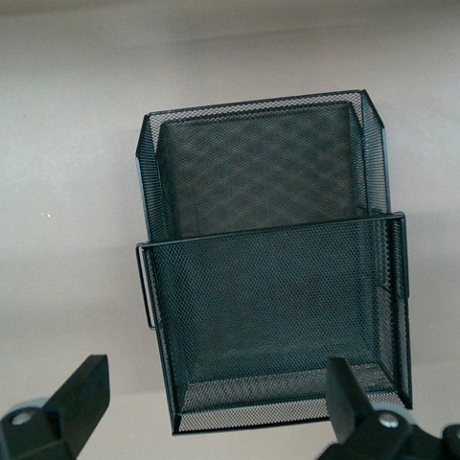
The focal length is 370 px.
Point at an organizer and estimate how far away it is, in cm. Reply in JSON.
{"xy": [274, 256], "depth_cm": 48.4}
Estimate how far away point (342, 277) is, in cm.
48.8
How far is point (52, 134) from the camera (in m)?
0.48
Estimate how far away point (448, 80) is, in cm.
47.2
